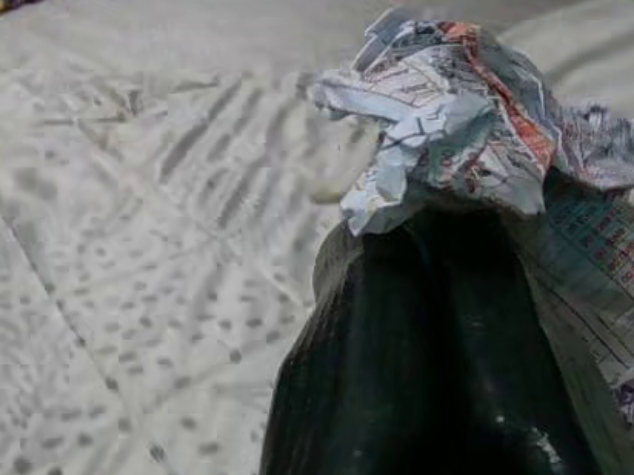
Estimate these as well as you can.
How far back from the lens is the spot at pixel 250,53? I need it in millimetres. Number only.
761
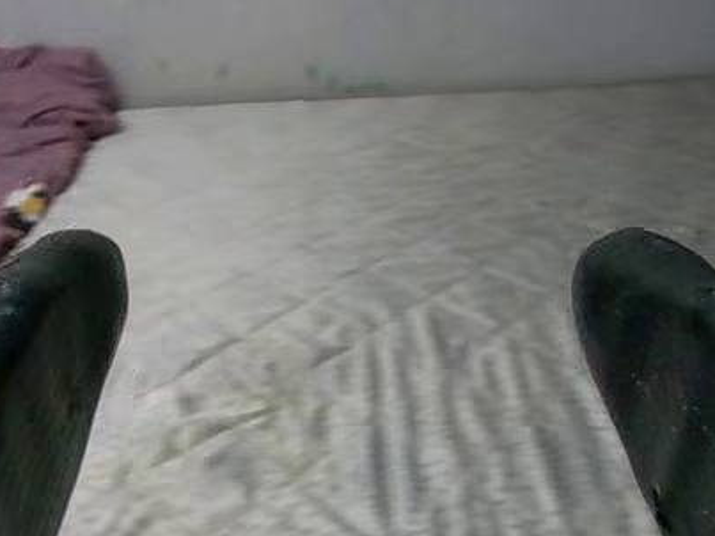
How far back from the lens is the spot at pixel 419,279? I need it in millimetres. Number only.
840
